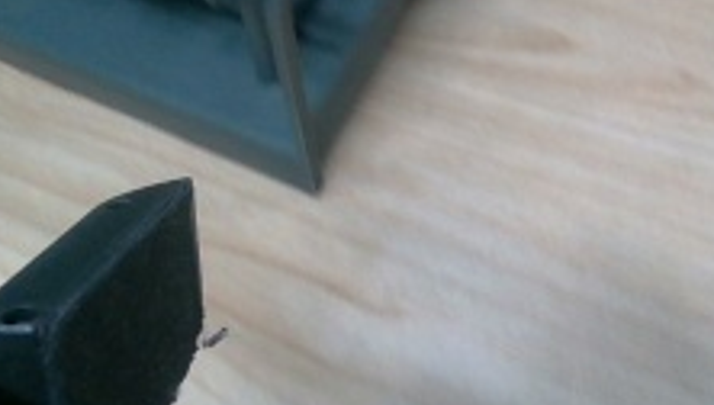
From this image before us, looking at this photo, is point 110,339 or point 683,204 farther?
point 683,204

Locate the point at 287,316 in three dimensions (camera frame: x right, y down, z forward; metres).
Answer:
(-0.015, 0.025, 0.153)

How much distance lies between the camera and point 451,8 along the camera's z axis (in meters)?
0.21

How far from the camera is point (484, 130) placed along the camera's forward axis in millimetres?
176

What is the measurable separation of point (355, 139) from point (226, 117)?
0.03 m

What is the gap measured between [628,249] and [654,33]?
7.3 centimetres

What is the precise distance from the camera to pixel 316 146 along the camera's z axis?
6.41 inches

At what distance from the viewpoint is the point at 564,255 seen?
0.501 ft

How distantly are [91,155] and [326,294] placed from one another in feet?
0.25

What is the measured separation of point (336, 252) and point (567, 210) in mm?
54

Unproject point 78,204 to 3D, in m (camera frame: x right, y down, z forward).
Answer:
(-0.068, 0.000, 0.178)

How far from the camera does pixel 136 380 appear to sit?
0.08 meters

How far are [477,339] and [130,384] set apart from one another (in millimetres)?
84

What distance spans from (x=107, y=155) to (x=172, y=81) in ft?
0.09

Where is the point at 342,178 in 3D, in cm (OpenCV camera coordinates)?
(-0.3, -0.6, 17.3)

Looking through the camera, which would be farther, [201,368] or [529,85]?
[529,85]

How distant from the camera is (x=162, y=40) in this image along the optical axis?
7.18 inches

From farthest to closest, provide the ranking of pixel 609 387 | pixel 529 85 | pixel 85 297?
pixel 529 85, pixel 609 387, pixel 85 297

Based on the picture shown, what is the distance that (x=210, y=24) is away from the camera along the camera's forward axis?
17.9 centimetres

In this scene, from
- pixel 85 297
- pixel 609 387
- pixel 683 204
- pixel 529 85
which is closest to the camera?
pixel 85 297

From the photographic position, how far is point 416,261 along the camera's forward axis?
0.515 ft

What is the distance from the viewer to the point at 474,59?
0.19m
